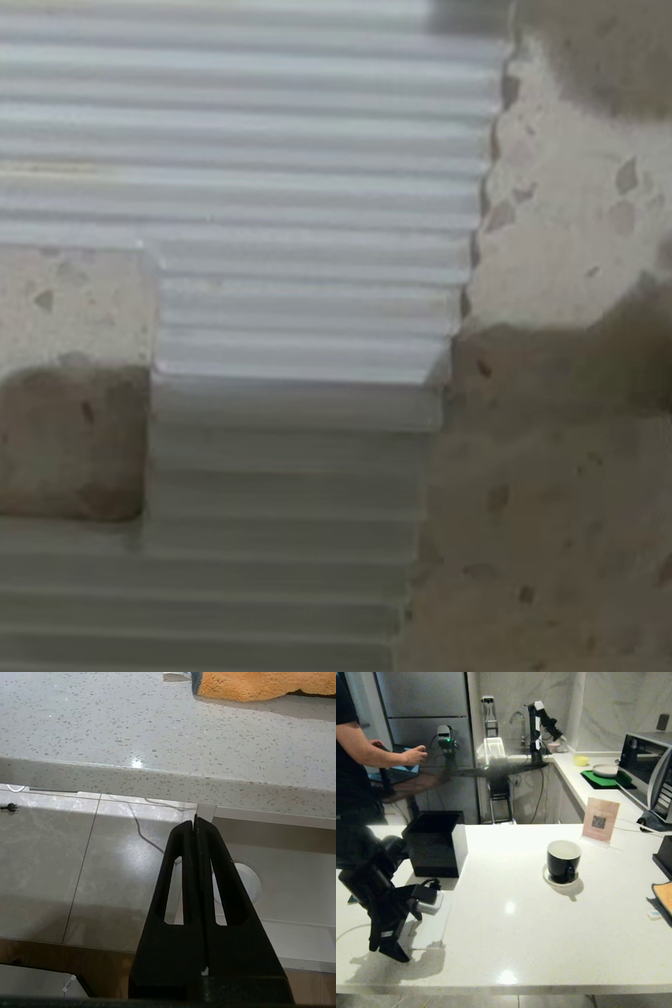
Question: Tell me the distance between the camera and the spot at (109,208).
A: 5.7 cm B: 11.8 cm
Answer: B: 11.8 cm

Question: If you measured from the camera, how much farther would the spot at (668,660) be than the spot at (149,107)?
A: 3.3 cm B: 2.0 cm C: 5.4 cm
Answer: A: 3.3 cm

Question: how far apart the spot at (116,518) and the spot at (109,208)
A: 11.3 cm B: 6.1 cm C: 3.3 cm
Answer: C: 3.3 cm

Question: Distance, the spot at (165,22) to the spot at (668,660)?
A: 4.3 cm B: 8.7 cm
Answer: B: 8.7 cm

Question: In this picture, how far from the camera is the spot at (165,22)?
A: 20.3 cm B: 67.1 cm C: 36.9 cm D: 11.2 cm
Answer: D: 11.2 cm

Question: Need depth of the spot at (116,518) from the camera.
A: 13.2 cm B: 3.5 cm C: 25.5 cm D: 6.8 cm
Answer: A: 13.2 cm

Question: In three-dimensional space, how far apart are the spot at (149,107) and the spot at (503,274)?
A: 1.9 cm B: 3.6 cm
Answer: B: 3.6 cm

